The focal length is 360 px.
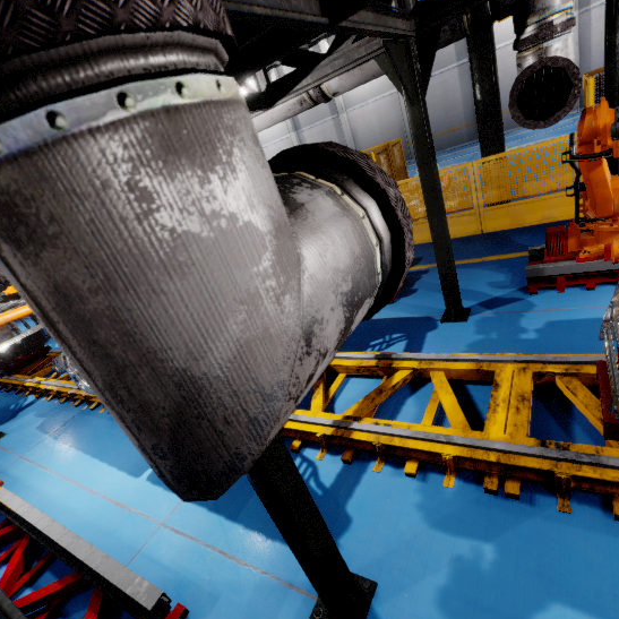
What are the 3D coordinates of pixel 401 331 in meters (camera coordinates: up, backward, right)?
(-0.34, -5.38, 1.38)

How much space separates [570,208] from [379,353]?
5.26 meters

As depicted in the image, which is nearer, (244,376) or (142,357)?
(142,357)

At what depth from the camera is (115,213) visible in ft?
1.57

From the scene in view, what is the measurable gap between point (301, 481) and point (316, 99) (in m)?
4.78

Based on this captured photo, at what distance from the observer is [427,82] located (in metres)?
4.09

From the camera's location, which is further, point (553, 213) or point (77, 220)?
point (553, 213)

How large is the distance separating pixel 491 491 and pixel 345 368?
2.29 meters

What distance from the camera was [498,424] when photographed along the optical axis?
3.02m

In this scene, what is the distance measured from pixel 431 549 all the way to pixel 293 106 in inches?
210

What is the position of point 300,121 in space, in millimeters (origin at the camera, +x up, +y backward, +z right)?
(12871, -25704, -582)

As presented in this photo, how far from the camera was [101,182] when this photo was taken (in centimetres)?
46

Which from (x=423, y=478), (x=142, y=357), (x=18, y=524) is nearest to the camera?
(x=142, y=357)

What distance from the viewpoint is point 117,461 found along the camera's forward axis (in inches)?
193

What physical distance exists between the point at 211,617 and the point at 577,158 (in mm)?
5161

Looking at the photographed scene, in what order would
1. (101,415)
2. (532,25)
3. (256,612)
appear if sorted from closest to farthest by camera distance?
1. (256,612)
2. (532,25)
3. (101,415)

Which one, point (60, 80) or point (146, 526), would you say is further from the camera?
point (146, 526)

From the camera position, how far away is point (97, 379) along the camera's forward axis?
1.97 ft

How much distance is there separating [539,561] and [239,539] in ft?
7.71

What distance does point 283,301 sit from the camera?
24.9 inches

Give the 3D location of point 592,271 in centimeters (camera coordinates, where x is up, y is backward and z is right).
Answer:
(48, -457, 363)

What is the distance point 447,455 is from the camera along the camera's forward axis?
2937mm

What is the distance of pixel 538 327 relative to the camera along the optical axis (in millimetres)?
4347
